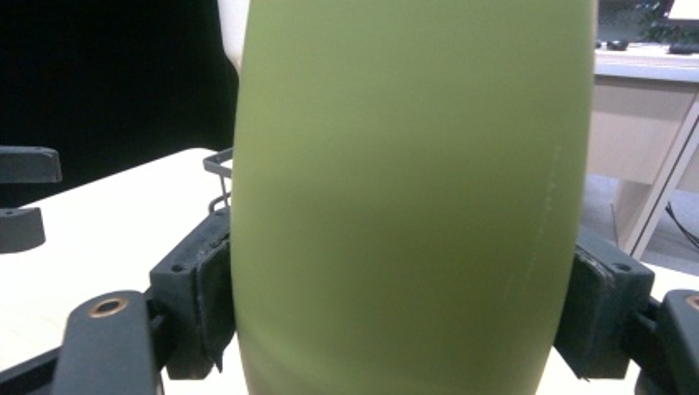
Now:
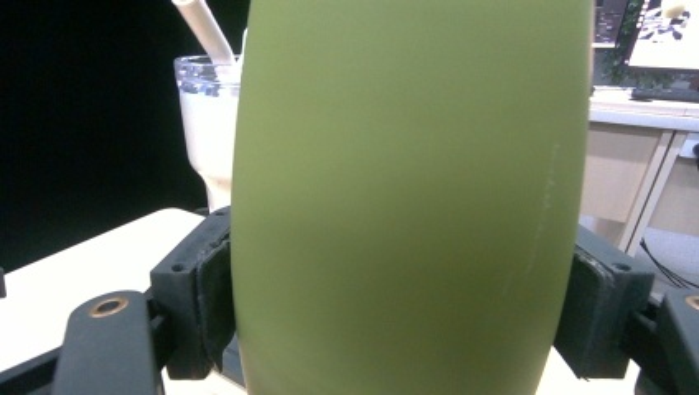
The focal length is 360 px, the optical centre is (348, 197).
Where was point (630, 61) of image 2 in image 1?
[670, 14]
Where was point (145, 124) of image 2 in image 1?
[168, 81]
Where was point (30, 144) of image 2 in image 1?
[60, 96]
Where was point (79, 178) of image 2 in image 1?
[107, 132]
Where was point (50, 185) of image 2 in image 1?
[80, 137]
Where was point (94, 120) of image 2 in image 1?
[119, 75]
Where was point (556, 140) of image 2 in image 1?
moved
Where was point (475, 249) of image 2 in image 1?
moved
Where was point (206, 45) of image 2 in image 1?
out of view
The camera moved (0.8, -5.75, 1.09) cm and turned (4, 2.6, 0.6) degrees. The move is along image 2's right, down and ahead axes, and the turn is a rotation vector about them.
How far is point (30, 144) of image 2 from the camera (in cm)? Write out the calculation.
In image 1: (60, 96)
Lens distortion: small
Without the rotation = (60, 96) rotated by (-4, -2.6, -0.6) degrees = (37, 122)
Parallax in y = 122 - 144 = -22 px
Pixels from centre = 122 - 197 = -75 px
Depth = (focal length * move down - pixels from centre * move ahead) / parallax = (360 * (-5.75) - (-75) * 1.09) / (-22) = (-2070 - (-81.75)) / (-22) = -1988.25 / (-22) = 90.4 cm
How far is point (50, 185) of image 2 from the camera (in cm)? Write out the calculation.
In image 1: (80, 137)
Lens distortion: small
Without the rotation = (80, 137) rotated by (-4, -2.6, -0.6) degrees = (56, 164)
Parallax in y = 164 - 185 = -21 px
Pixels from centre = 164 - 197 = -33 px
Depth = (focal length * move down - pixels from centre * move ahead) / parallax = (360 * (-5.75) - (-33) * 1.09) / (-21) = (-2070 - (-35.97)) / (-21) = -2034.03 / (-21) = 96.9 cm
